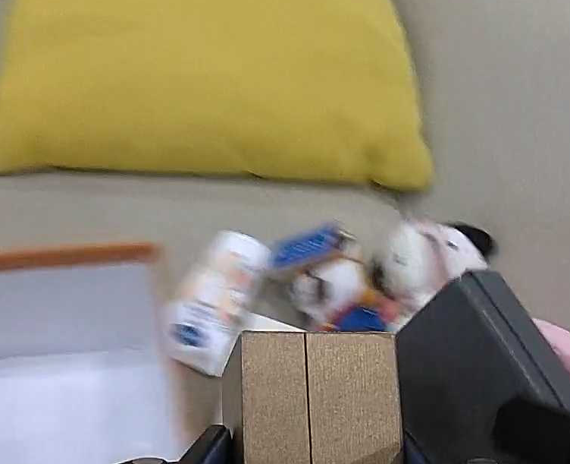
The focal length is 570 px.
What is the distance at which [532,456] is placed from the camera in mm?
161

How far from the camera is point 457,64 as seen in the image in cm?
59.6

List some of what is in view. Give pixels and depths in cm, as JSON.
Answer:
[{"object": "yellow cushion", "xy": [202, 24], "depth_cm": 49.3}, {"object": "gold-brown box", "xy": [321, 442], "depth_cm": 12.8}, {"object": "white bottle", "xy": [217, 298], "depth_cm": 40.5}]

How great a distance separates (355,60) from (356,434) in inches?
18.58

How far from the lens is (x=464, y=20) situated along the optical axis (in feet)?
2.008

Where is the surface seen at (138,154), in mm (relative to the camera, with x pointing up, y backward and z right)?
(71, -493, -131)

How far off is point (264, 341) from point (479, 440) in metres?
0.102

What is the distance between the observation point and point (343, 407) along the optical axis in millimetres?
132

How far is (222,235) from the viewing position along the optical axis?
479 millimetres

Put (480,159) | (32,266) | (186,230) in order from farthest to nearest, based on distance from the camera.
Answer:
(480,159) > (186,230) > (32,266)

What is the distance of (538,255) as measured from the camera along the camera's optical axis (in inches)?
18.03

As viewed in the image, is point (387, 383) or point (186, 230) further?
point (186, 230)

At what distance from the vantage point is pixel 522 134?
0.506 metres

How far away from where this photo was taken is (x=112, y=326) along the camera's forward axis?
1.161 feet

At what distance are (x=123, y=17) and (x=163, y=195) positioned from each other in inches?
6.64

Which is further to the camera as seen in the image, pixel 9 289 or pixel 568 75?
pixel 568 75

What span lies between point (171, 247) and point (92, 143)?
4.80 inches

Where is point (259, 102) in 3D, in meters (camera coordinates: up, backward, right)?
(0.118, -0.503, -0.024)
